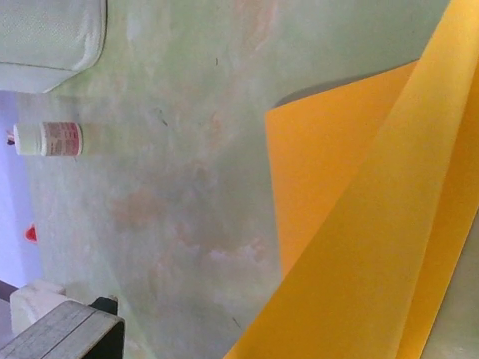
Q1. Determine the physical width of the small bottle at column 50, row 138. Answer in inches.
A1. around 1.1 in

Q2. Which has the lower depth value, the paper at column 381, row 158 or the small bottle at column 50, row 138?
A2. the paper

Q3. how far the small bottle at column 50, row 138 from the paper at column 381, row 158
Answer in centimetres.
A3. around 30.5 cm

